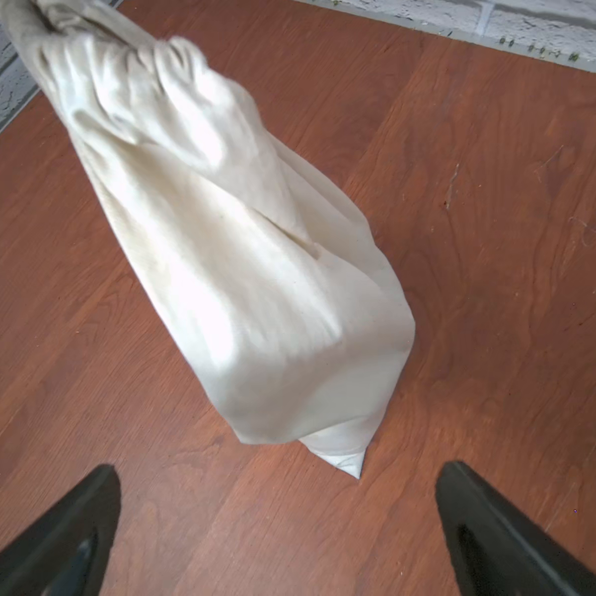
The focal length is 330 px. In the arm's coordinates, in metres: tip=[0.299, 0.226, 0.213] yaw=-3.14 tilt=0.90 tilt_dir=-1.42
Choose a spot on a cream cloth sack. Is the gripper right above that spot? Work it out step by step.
Cream cloth sack: pixel (263, 269)
Going straight down, the gripper lands at: (328, 463)
Offset right in the picture: about -0.004 m
Offset up in the picture: about 0.055 m
Picture right, in the arm's axes = (cos(yaw), sin(yaw)) = (cos(-3.14), sin(-3.14)) = (-1.000, -0.002)
Picture up, in the arm's axes = (-sin(yaw), cos(yaw)) = (0.002, -1.000)
Move = offset right * picture right + offset up * picture up = -0.004 * (-1.000, -0.002) + 0.055 * (0.002, -1.000) = (0.004, -0.055) m
New position = tip + move = (0.299, 0.226) + (0.004, -0.055) = (0.303, 0.171) m
Distance to move = sqrt(0.004^2 + (-0.055)^2) = 0.055 m
Lined up (within 0.02 m)? 0.055 >= 0.02, so no
